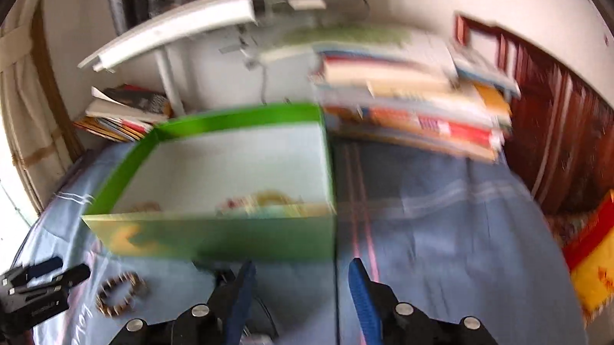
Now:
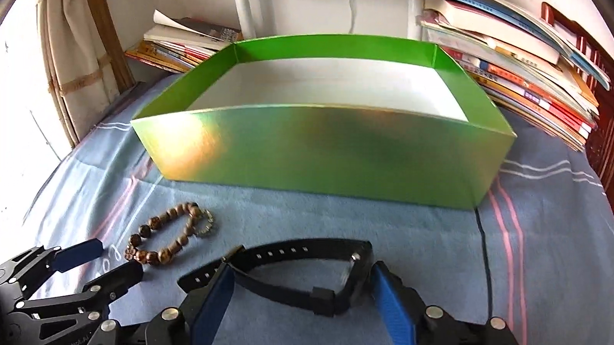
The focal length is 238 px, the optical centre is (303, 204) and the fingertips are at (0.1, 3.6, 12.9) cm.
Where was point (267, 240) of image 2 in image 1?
[180, 299]
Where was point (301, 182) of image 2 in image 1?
[202, 255]
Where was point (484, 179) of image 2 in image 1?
[322, 242]
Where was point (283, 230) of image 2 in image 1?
[190, 292]
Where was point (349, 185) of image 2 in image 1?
[236, 253]
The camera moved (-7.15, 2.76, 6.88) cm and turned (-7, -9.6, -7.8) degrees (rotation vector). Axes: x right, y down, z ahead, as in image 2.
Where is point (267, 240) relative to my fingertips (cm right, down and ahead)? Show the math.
In image 1: (180, 299)
Lens distortion: too large to triangulate
Estimated depth ≈ 15.3 cm
Right of the camera = (x - centre x) × depth / focal length = (267 - 303) × 15.3 / 238 = -2.3 cm
Down from the camera = (y - centre y) × depth / focal length = (240 - 204) × 15.3 / 238 = 2.3 cm
From the fingertips = (right, down, depth) - fingertips = (-2.3, 2.3, 15.3) - (0.1, 3.6, 12.9) = (-2.4, -1.3, 2.4) cm
Would closing now pinch that exact spot? no
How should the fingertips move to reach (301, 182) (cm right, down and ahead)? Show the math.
In image 1: (202, 255)
Lens distortion: too large to triangulate
Estimated depth ≈ 16.4 cm
Right of the camera = (x - centre x) × depth / focal length = (301 - 303) × 16.4 / 238 = -0.1 cm
Down from the camera = (y - centre y) × depth / focal length = (182 - 204) × 16.4 / 238 = -1.5 cm
From the fingertips = (right, down, depth) - fingertips = (-0.1, -1.5, 16.4) - (0.1, 3.6, 12.9) = (-0.2, -5.1, 3.5) cm
Would closing now pinch that exact spot? no
